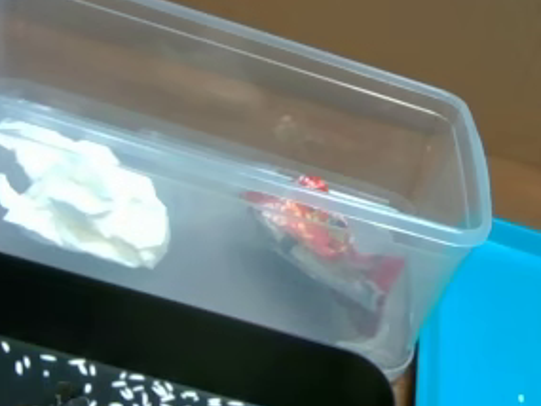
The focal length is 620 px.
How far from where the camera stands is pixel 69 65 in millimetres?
450

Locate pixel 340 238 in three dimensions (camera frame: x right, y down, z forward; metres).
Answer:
(0.032, 0.015, 0.270)

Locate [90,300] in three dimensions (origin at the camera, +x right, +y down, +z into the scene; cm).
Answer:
(-7.6, 4.2, 28.7)

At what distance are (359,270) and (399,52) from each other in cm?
35.2

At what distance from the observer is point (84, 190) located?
0.956 feet

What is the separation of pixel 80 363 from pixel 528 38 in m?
0.47

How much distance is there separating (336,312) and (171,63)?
22.3 centimetres

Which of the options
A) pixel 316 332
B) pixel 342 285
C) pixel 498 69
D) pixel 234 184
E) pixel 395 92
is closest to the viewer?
pixel 234 184

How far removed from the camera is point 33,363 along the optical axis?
293 millimetres

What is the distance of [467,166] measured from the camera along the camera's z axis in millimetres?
331

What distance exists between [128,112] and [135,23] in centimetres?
6.6

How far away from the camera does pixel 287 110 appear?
0.44 m

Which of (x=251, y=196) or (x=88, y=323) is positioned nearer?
(x=251, y=196)

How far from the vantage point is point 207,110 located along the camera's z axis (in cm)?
45.0

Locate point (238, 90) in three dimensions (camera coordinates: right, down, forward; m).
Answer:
(-0.020, -0.078, 0.436)

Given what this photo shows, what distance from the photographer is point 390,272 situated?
277 mm

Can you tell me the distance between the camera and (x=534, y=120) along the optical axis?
0.58m

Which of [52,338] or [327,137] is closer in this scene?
[52,338]

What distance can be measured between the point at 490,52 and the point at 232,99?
26.9 cm

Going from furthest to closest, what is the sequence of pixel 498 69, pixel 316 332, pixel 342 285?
pixel 498 69 > pixel 316 332 > pixel 342 285

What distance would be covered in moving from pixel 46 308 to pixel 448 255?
0.18 metres

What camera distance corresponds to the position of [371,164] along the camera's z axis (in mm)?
445
